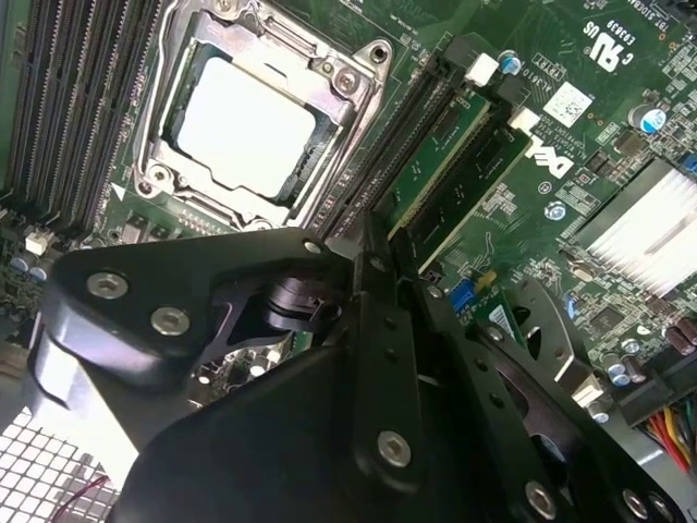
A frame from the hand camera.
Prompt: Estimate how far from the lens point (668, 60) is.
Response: Roughly 14.3 centimetres.

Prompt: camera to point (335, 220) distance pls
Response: Roughly 18.2 centimetres.

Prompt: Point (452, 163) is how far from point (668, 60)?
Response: Roughly 7.7 centimetres.

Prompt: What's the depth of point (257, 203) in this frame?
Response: Roughly 17.6 centimetres.

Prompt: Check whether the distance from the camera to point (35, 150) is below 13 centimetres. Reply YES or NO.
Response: NO.

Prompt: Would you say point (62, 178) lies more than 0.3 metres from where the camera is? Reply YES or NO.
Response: NO.

